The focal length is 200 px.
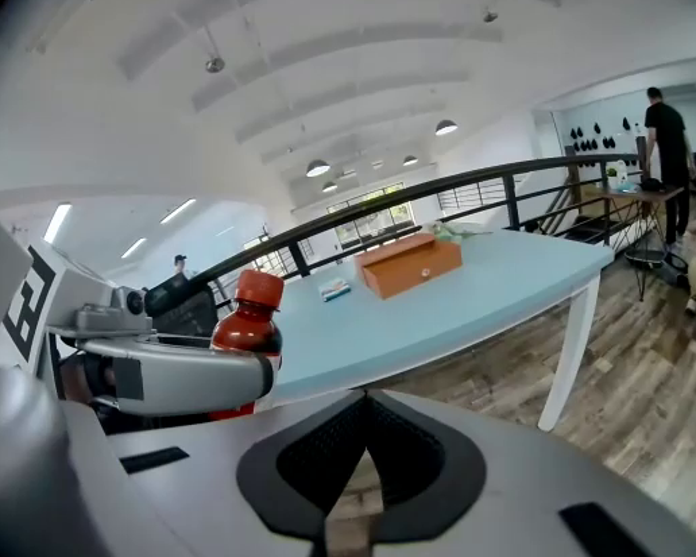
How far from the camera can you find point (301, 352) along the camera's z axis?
0.38 m

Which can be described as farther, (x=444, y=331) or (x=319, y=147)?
(x=319, y=147)

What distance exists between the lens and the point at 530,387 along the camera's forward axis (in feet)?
2.21

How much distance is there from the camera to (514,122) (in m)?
3.02

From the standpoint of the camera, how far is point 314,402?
8.7 cm

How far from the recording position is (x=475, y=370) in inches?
36.85

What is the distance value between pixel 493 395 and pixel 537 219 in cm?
127.3

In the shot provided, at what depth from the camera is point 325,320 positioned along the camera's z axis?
473 mm

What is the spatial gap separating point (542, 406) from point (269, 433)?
113.9 centimetres

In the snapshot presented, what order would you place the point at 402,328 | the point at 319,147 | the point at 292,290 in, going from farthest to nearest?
the point at 319,147
the point at 292,290
the point at 402,328

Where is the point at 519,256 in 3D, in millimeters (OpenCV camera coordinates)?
(422, -60, 399)

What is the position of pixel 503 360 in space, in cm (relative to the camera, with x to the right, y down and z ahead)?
(87.2, 46.1, 89.5)

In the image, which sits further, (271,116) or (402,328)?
(271,116)

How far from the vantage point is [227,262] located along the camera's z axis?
1.12m

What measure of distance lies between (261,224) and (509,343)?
207.50 inches

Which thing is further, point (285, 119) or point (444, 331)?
point (285, 119)

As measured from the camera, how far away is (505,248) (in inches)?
18.88

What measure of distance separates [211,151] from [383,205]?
3773 millimetres

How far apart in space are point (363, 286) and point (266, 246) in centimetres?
72.7

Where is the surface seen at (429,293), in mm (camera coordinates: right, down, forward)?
(173, 31, 408)

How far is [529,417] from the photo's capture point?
55.8cm

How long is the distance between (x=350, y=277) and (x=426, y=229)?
36.7 cm

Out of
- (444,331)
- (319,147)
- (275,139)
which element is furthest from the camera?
(319,147)
